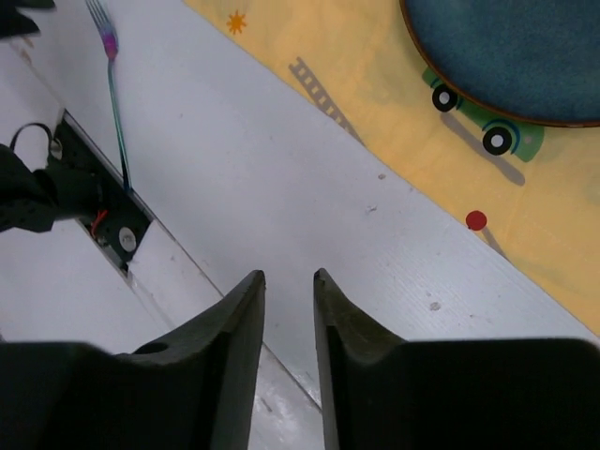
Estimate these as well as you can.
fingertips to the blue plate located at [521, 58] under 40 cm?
yes
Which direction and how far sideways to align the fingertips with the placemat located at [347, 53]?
4.1 cm right
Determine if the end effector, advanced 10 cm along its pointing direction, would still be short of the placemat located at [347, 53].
yes
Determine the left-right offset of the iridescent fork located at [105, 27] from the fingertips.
21.1 cm left
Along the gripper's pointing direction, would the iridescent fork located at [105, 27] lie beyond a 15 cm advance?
yes
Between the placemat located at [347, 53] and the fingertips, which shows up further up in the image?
the placemat located at [347, 53]
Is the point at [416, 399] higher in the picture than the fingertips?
no
